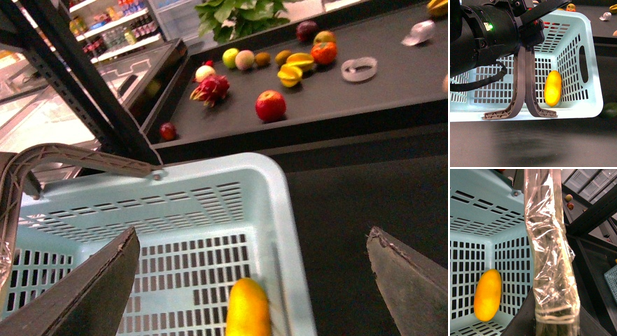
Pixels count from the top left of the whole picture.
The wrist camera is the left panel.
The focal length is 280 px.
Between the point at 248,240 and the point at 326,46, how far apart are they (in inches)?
32.96

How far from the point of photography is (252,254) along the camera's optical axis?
411 mm

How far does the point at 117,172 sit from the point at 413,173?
581 mm

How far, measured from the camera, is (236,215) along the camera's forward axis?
0.396 meters

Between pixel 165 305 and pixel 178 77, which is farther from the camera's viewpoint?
pixel 178 77

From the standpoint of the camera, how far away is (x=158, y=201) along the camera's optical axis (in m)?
0.330

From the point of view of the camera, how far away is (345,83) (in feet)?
2.907

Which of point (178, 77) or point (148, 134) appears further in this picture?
point (178, 77)

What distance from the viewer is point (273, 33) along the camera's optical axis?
49.42 inches

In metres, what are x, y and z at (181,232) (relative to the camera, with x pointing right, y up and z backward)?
(-0.068, -0.098, -0.445)

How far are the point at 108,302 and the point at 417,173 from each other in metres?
0.656

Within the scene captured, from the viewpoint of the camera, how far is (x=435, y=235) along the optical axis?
0.482 meters

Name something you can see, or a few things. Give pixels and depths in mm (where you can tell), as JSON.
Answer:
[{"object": "mango", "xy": [248, 308], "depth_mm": 325}, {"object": "shelf", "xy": [392, 105]}]

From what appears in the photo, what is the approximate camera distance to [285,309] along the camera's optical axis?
0.214 m

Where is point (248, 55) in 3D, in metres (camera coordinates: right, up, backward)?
(0.104, 0.487, -1.170)

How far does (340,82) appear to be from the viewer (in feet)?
2.939

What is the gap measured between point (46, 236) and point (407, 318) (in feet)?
1.496
